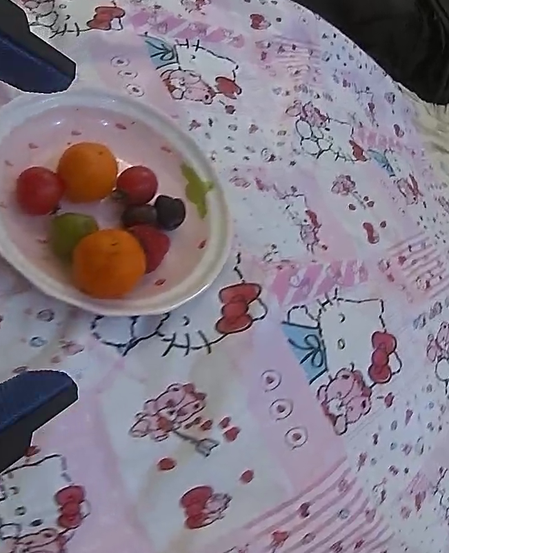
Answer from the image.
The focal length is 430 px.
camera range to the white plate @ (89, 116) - 32.6 cm
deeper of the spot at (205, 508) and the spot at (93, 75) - The spot at (93, 75)
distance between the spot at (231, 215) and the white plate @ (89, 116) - 14.5 cm
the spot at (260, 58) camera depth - 50.8 cm
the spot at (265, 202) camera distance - 38.4 cm
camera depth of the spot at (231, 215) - 33.7 cm
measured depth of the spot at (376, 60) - 97.8 cm
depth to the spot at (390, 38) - 91.4 cm
